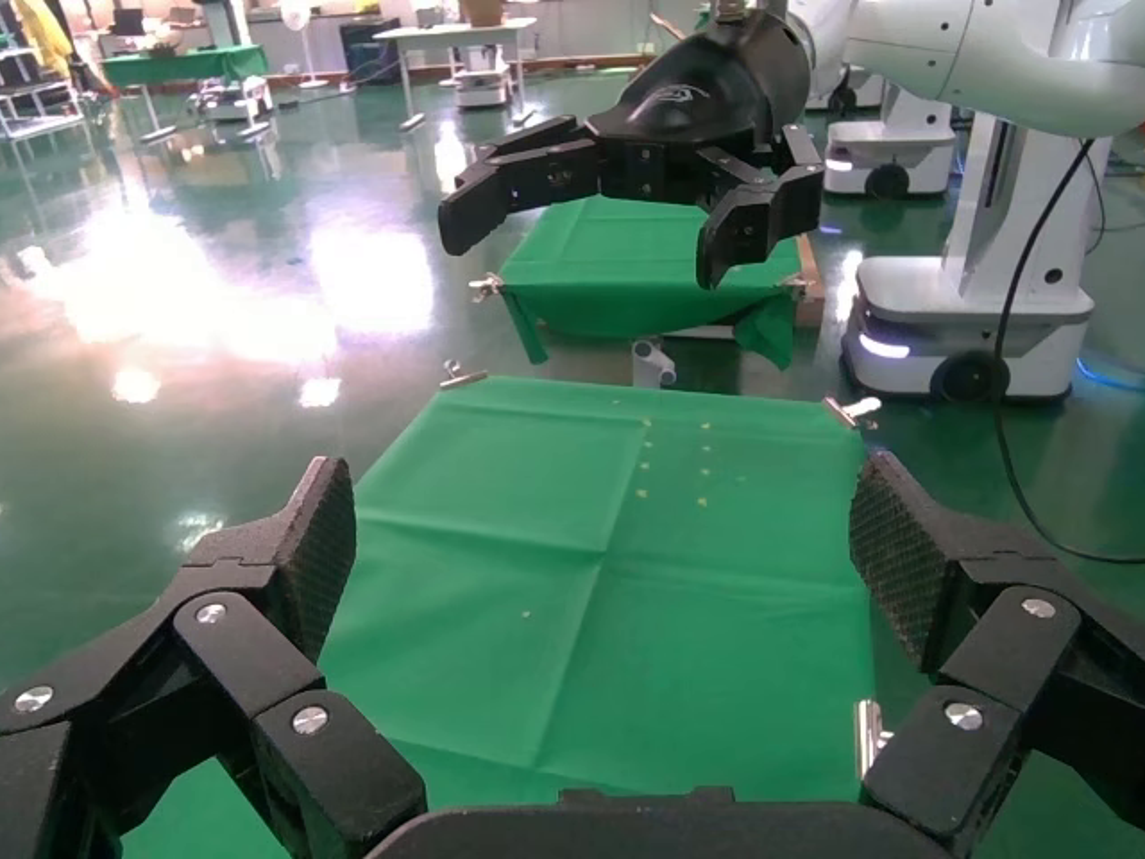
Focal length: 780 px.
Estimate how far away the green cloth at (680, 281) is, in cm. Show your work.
True span ≈ 51.1 cm
Edge pixels: (503, 278), (778, 284)
Apparent span = √((778 − 503)² + (284 − 278)²) = 275 px
Distance from the camera = focal length × true span / apparent span = 780 × 51.1 / 275 = 144.9 cm
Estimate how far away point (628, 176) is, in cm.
33.1
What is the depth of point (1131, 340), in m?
2.26
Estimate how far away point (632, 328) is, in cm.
151.3
